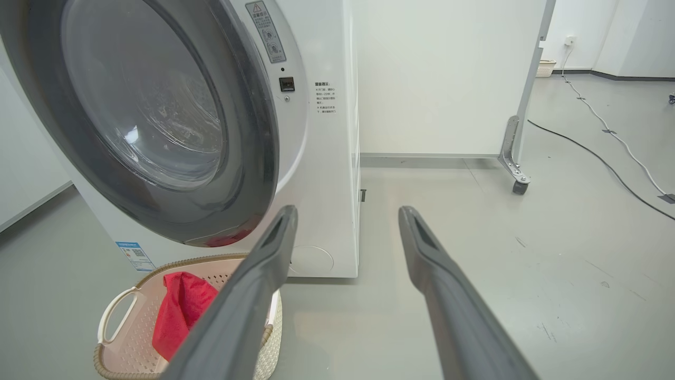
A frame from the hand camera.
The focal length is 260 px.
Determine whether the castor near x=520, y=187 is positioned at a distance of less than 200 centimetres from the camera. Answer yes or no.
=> Yes.
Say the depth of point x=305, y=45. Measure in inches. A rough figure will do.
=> Approximately 14 inches.
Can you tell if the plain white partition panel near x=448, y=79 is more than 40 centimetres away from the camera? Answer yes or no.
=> Yes.
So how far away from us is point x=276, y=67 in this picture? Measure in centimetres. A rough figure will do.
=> Estimated at 38 centimetres.
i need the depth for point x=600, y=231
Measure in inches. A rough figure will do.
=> It's about 29 inches away.
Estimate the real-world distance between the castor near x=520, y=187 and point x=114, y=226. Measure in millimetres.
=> ~1190 millimetres
